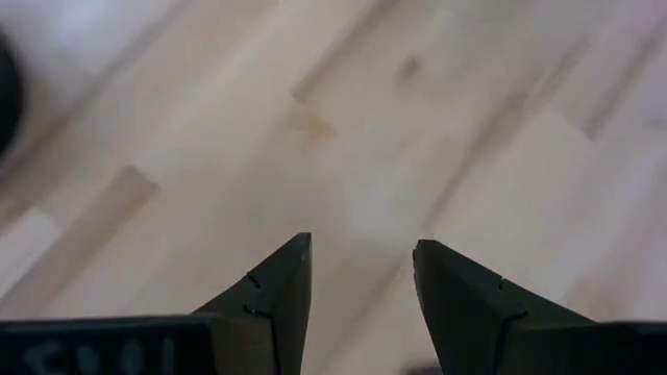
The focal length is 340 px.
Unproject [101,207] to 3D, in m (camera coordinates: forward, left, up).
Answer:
(0.198, 0.139, -0.010)

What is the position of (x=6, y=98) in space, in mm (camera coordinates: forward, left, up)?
(193, 190, 54)

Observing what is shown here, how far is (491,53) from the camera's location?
232mm

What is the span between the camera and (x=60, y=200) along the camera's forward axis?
19.6 cm

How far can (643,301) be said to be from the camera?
221mm

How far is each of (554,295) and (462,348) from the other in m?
0.183

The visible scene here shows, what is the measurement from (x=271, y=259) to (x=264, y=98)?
153 mm

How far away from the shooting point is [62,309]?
19.0cm

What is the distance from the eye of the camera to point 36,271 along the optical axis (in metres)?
0.191

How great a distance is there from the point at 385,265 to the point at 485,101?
0.129 m

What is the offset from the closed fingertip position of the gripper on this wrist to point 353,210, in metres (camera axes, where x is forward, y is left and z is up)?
(0.101, -0.001, 0.007)

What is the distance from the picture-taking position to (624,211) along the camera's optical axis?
0.227 metres

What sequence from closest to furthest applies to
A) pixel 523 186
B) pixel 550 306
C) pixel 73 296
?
pixel 550 306
pixel 73 296
pixel 523 186

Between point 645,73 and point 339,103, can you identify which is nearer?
point 339,103

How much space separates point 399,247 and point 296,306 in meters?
0.141

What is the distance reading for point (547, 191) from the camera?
22.4 centimetres

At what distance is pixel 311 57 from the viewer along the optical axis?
0.721ft

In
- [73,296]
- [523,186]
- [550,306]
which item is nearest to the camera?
[550,306]

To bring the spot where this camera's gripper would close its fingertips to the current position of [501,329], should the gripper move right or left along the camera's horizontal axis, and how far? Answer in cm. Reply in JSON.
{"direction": "right", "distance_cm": 2.1}

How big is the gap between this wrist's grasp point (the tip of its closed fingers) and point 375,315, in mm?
112

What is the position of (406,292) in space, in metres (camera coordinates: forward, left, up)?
(0.208, -0.044, -0.062)

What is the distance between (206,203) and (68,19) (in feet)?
0.478

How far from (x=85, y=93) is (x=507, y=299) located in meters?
0.246

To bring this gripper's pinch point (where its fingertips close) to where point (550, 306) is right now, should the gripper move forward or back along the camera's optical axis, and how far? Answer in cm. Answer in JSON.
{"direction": "back", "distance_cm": 4.5}

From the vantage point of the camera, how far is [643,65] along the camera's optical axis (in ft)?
0.792

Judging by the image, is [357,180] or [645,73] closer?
[357,180]
